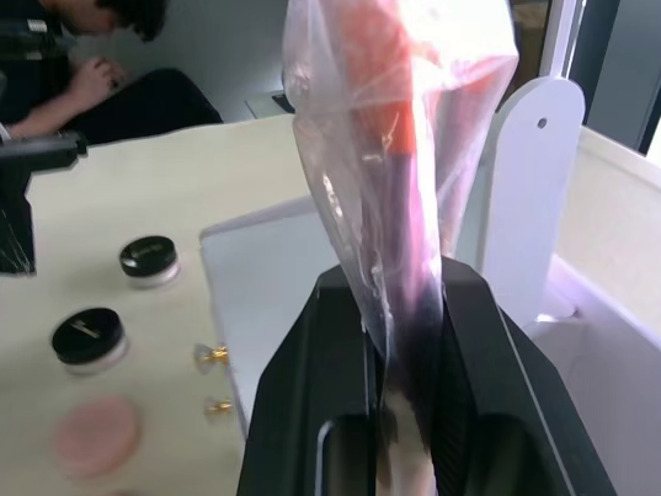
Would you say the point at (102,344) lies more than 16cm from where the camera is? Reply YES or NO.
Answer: YES
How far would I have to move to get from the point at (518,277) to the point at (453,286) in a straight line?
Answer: about 16.3cm
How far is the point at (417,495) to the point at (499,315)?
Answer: about 3.5cm
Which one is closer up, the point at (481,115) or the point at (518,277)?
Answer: the point at (481,115)
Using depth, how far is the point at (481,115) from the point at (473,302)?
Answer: about 2.9cm
